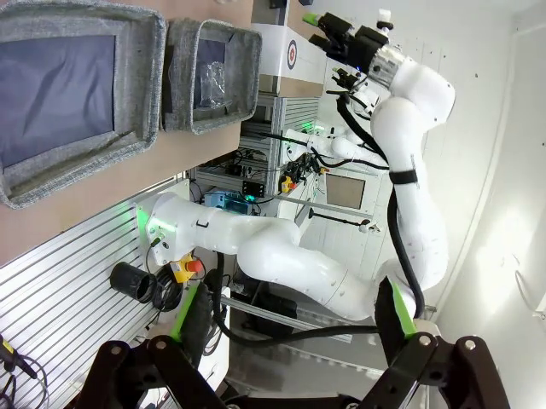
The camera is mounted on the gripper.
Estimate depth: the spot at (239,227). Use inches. 30.1 inches
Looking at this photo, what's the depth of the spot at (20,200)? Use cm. 25.4 centimeters
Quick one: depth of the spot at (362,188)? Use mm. 2559 millimeters
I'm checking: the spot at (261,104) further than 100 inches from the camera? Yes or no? no
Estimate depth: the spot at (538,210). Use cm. 174.7 centimeters
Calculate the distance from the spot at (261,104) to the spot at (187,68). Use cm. 135.1 centimeters
